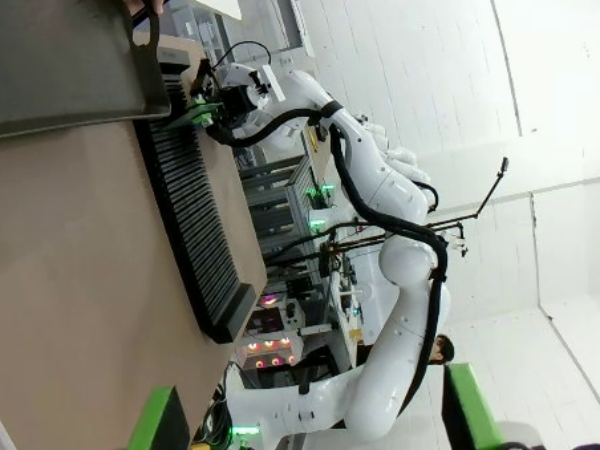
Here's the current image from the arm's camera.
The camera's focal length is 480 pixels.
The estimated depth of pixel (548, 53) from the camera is 3.7m.
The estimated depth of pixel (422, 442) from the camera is 3.4m.
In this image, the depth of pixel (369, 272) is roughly 2.8m.
